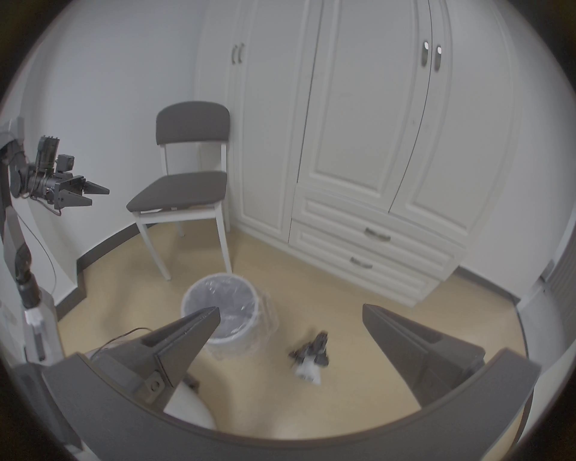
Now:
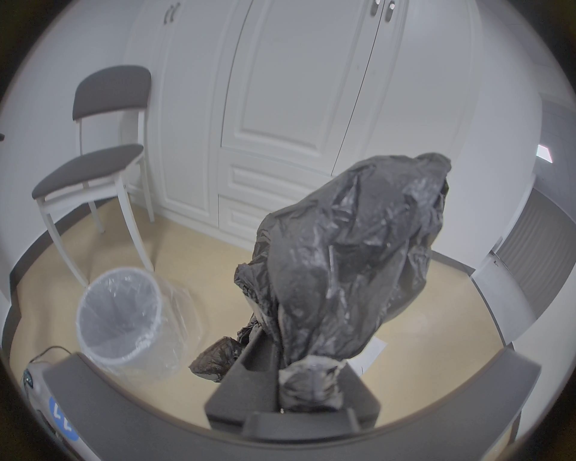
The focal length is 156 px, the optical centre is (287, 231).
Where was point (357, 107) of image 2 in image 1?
[412, 156]
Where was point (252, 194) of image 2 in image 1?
[321, 222]
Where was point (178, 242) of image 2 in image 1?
[252, 252]
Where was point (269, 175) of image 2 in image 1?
[337, 208]
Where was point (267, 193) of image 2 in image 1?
[334, 222]
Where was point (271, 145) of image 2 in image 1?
[340, 185]
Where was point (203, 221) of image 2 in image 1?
[275, 237]
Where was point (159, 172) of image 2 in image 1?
[239, 193]
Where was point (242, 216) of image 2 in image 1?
[310, 237]
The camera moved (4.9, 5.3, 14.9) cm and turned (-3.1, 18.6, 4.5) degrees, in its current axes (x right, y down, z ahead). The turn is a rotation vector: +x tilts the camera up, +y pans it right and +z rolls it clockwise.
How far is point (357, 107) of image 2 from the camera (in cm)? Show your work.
In image 1: (412, 156)
Lens distortion: too large to triangulate
Depth by eye: about 35.0 cm
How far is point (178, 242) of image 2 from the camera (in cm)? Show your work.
In image 1: (252, 252)
Lens distortion: too large to triangulate
Depth by eye: about 66.7 cm
